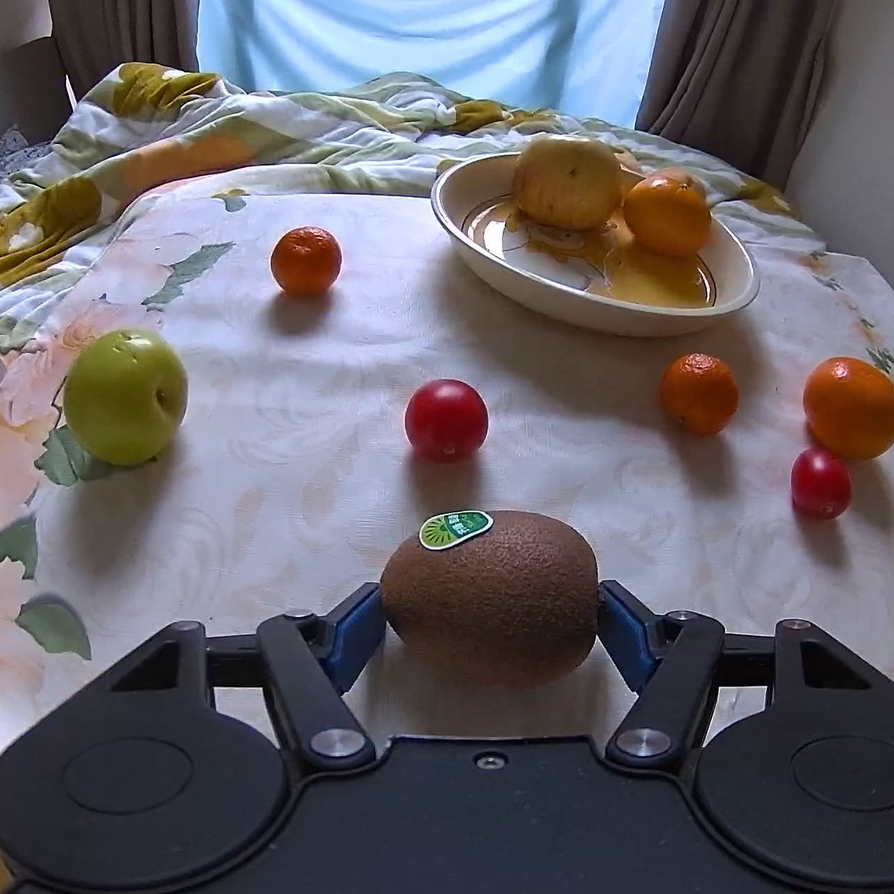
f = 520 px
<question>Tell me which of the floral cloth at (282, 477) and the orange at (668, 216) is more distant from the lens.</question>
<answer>The orange</answer>
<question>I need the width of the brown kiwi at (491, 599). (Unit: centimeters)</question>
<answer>5.8 cm</answer>
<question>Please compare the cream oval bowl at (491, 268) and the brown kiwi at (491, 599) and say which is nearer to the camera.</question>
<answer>The brown kiwi</answer>
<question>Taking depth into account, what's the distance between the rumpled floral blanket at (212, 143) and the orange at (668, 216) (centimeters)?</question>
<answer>78.1 cm</answer>
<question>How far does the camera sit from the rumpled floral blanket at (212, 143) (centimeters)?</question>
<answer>63.8 cm</answer>
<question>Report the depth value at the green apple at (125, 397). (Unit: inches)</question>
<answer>5.9 in</answer>
